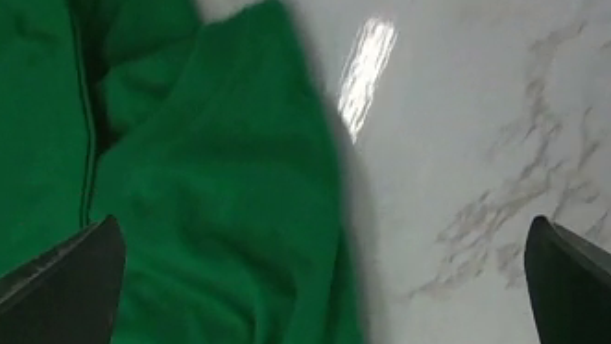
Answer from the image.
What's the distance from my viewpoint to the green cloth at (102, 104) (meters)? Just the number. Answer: 0.331
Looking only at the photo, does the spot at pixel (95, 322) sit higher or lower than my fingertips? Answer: lower
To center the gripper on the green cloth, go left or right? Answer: left
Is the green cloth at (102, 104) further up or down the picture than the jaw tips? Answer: up
